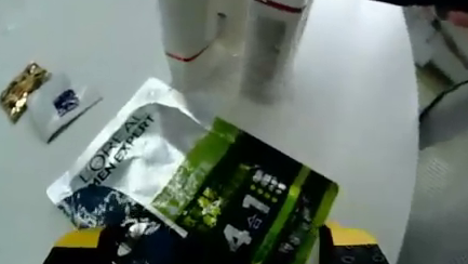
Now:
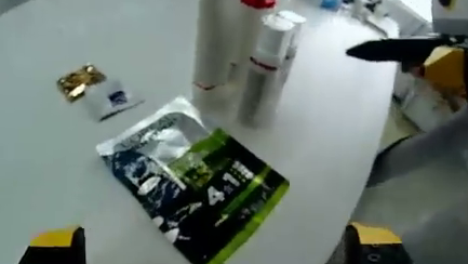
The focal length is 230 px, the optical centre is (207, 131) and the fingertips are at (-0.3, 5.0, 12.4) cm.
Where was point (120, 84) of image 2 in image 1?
[67, 80]
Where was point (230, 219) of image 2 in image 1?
out of view
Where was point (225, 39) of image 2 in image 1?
out of view
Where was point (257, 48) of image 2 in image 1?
out of view
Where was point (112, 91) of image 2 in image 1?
[59, 93]
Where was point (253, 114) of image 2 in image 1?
[267, 84]
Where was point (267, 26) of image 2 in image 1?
out of view
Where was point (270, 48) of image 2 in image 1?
out of view
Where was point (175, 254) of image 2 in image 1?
out of view
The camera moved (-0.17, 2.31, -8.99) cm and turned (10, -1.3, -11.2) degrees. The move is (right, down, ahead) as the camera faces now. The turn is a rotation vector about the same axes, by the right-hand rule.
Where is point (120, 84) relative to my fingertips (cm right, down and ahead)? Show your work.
Same point in image 1: (67, 80)
Lens distortion: too large to triangulate
Depth ≈ 28.3 cm
Right of the camera ≈ -11.5 cm
Down from the camera ≈ -6.2 cm
From the fingertips = (right, down, depth) - fingertips = (-11.5, -6.2, 28.3) - (-0.3, 5.0, 12.4) = (-11.2, -11.2, 15.9) cm
Is that point where the fingertips would close? no
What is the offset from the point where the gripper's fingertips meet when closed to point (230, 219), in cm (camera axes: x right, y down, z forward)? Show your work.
Same point in image 1: out of view, so can't triangulate
Depth ≈ 18.2 cm
Right of the camera ≈ 1.9 cm
Down from the camera ≈ 7.3 cm
From the fingertips = (right, down, depth) - fingertips = (1.9, 7.3, 18.2) - (-0.3, 5.0, 12.4) = (2.2, 2.3, 5.8) cm
Is that point where the fingertips would close? no
